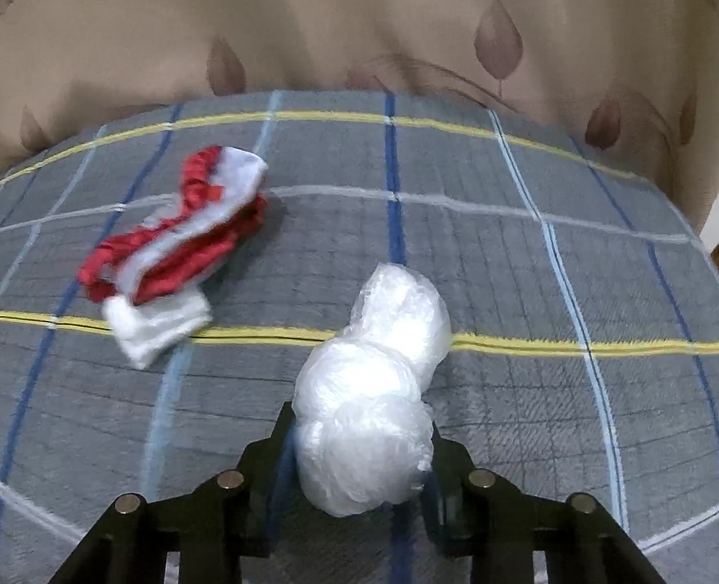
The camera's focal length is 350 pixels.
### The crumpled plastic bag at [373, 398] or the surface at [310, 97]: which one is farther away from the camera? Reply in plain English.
The surface at [310, 97], it's more distant.

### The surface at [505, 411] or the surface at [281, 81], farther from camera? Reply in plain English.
I think the surface at [281, 81].

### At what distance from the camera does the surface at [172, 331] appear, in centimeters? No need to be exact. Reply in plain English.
The depth is 14 centimeters.

